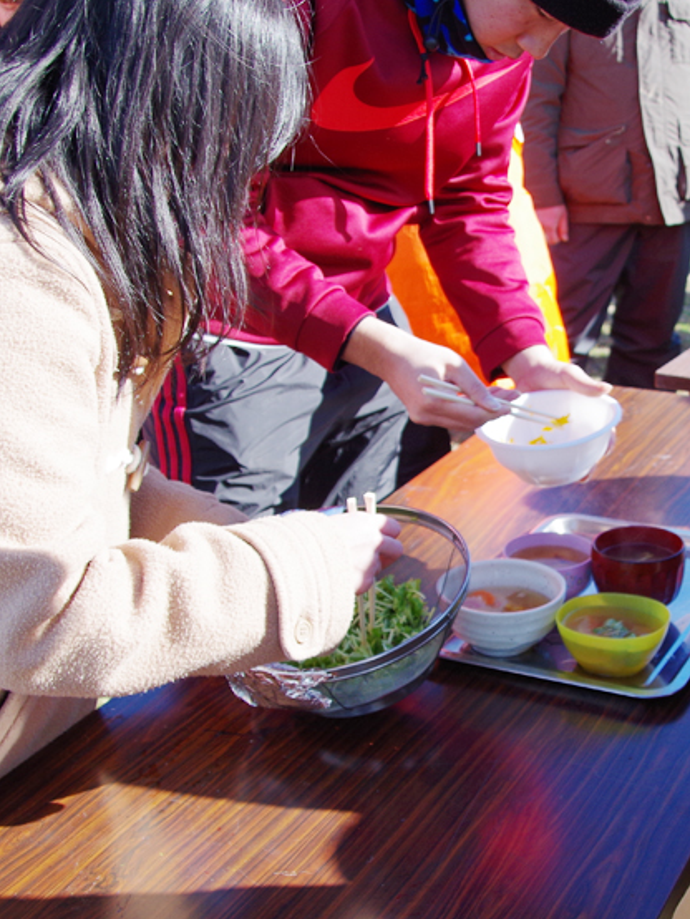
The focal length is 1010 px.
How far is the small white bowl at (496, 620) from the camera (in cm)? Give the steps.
Endpoints: (460, 607), (560, 606)
Actual size ≈ 13.2 cm
Size in pixels = √((560 - 460)² + (607 - 606)²) = 100 px
Depth = focal length · actual size / size in pixels = 1010 · 13.2 / 100 = 133.3 cm
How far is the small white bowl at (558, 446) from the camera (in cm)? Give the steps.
Endpoints: (475, 430), (616, 430)
Actual size ≈ 23.2 cm
Size in pixels = 616 - 475 = 141 px
Depth = focal length · actual size / size in pixels = 1010 · 23.2 / 141 = 166.2 cm
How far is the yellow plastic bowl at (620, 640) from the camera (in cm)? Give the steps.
Endpoints: (556, 624), (668, 624)
Actual size ≈ 14.1 cm
Size in pixels = 668 - 556 = 112 px
Depth = focal length · actual size / size in pixels = 1010 · 14.1 / 112 = 127.2 cm
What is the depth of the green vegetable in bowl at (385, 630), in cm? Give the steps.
Endpoints: (317, 668), (417, 580)
Actual size ≈ 17.3 cm
Size in pixels = √((417 - 317)² + (668 - 580)²) = 133 px
Depth = focal length · actual size / size in pixels = 1010 · 17.3 / 133 = 131.4 cm
